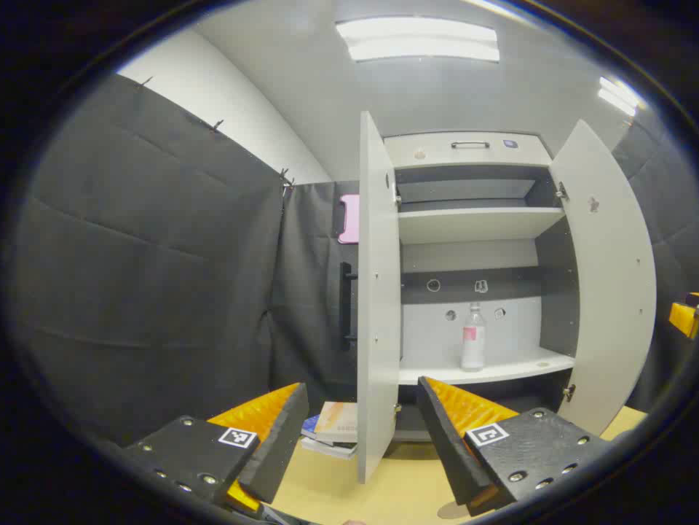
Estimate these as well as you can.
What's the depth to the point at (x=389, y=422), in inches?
15.4 inches.
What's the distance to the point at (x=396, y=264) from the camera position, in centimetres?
50.0 centimetres.
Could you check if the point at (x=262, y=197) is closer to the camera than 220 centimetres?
Yes.
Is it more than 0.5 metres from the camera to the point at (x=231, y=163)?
Yes.
